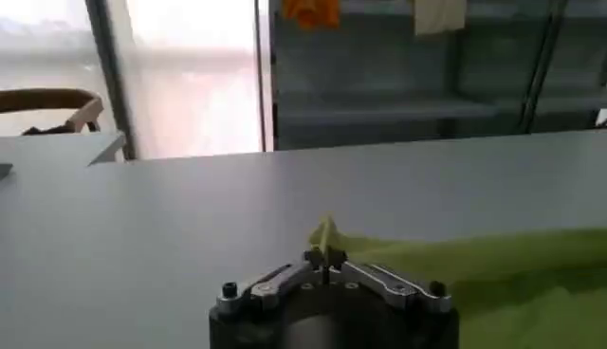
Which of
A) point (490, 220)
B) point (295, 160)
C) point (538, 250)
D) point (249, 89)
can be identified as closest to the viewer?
point (538, 250)

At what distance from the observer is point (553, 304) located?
0.228 metres

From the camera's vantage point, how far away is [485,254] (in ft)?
0.890

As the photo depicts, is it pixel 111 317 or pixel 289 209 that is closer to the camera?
pixel 111 317

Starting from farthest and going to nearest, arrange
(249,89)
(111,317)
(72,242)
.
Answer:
(249,89) → (72,242) → (111,317)

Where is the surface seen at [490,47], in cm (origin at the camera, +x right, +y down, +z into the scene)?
(90.4, -63.4, 150.6)

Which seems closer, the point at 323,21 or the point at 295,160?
the point at 295,160

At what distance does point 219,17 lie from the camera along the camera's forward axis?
56.71 inches

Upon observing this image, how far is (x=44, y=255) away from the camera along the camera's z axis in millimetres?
305

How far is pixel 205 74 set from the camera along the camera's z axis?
5.030 ft

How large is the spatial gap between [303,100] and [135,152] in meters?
0.962

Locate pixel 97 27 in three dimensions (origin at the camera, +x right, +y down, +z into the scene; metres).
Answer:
(-0.923, -0.674, 1.381)

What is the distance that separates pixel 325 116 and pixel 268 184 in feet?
2.310

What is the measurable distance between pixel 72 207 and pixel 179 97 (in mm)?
1295

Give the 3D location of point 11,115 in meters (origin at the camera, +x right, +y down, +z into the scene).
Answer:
(-1.324, -0.286, 1.408)

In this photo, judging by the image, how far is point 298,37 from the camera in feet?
4.406

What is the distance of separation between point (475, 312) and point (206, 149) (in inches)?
63.55

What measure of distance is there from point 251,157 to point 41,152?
0.397 m

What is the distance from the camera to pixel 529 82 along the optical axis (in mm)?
1144

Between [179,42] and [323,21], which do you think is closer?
[323,21]

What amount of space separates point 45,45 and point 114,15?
0.342 metres

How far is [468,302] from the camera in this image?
0.231 metres

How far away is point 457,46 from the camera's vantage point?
1.478m
